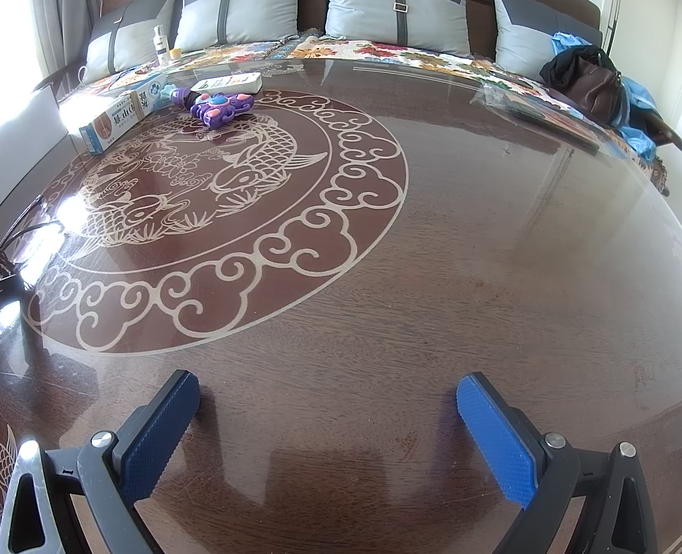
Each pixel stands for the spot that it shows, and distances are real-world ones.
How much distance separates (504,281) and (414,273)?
5.2 centimetres

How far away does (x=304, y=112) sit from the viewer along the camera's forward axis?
0.263 m

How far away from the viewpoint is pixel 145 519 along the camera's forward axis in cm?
7.2

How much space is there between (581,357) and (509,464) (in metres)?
0.098

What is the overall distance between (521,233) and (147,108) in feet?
1.346

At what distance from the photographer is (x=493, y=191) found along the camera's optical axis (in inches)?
7.82

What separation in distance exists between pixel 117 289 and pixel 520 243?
9.39 inches

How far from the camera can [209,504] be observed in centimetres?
8.1

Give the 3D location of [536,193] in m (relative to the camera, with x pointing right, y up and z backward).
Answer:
(0.160, 0.069, -0.205)

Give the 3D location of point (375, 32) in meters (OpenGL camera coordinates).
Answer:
(0.138, 0.886, -0.841)

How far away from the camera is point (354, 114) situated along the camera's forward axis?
262 millimetres

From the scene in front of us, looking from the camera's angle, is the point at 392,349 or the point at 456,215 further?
the point at 456,215

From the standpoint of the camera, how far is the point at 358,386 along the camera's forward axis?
0.114 meters

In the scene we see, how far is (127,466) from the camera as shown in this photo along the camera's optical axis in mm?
52

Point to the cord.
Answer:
[4, 257]

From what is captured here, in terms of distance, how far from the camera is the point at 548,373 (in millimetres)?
117

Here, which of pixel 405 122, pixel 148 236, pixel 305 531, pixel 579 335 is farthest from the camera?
pixel 405 122

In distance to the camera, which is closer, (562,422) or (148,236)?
(562,422)
